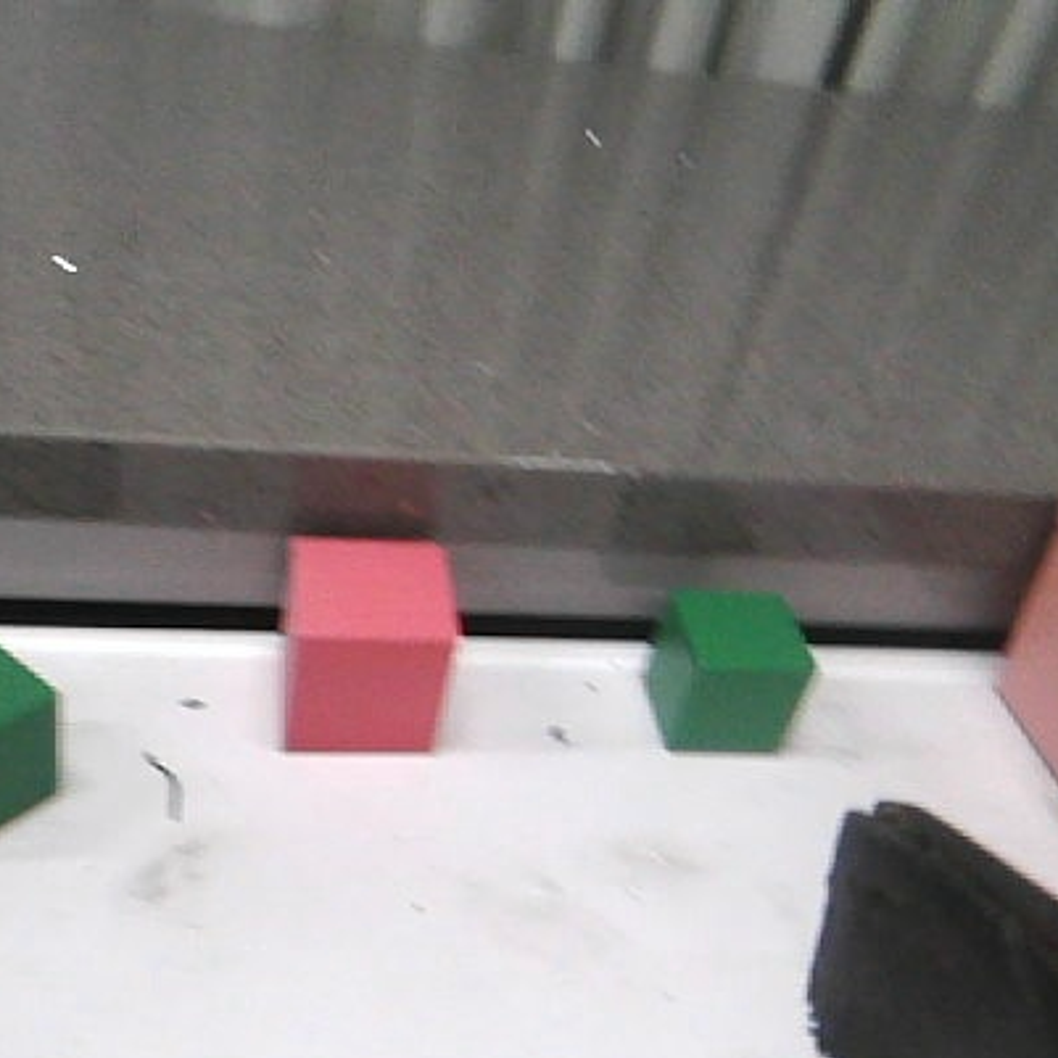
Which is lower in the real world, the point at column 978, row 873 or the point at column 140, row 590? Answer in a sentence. The one that's lower is the point at column 140, row 590.
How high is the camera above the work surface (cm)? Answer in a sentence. The camera is 35.2 cm above the work surface.
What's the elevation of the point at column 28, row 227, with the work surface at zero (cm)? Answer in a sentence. Relative to the work surface, the height of the point at column 28, row 227 is 9.1 cm.
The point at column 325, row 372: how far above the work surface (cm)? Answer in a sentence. Measured up from the work surface, the point at column 325, row 372 is at 9.1 cm.
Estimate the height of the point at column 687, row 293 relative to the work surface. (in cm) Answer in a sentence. The point at column 687, row 293 is 8.9 cm above the work surface.
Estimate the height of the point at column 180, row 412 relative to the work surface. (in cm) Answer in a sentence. Relative to the work surface, the height of the point at column 180, row 412 is 9.1 cm.
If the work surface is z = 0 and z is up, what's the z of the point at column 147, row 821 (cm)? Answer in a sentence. Measured up from the work surface, the point at column 147, row 821 is at 0.0 cm.
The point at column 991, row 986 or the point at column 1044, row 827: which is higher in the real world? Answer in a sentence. Of the point at column 991, row 986 and the point at column 1044, row 827, the point at column 991, row 986 is higher.
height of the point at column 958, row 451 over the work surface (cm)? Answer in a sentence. The point at column 958, row 451 is 9.0 cm above the work surface.
